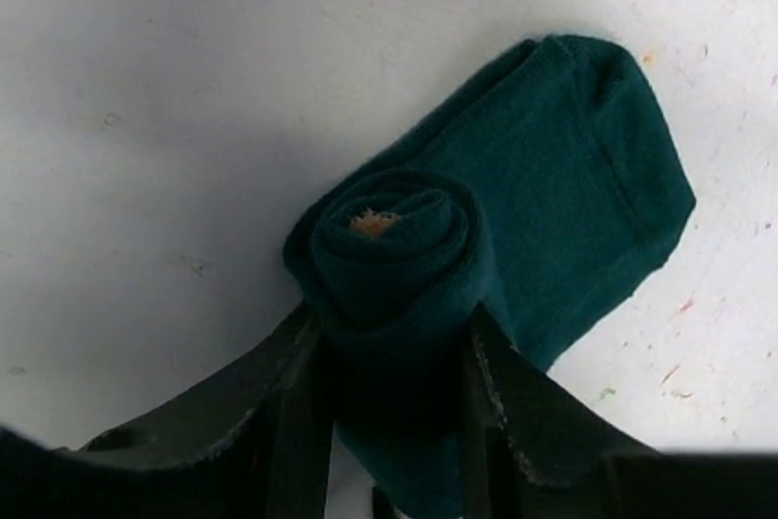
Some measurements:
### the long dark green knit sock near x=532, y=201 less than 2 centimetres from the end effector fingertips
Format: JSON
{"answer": false}

